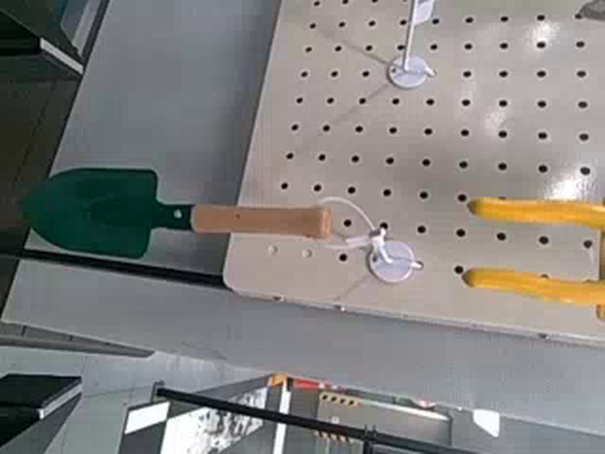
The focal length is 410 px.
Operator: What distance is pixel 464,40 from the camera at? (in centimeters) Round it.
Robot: It's about 37 cm away.
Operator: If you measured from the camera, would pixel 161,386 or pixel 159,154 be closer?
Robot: Pixel 159,154 is the nearer one.
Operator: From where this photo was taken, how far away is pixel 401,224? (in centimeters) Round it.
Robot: It's 33 cm away.
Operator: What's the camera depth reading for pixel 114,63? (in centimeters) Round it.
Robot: It's about 49 cm away.
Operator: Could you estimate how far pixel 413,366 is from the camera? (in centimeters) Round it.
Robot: I'd say 33 cm.
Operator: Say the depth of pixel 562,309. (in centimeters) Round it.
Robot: Looks like 29 cm.
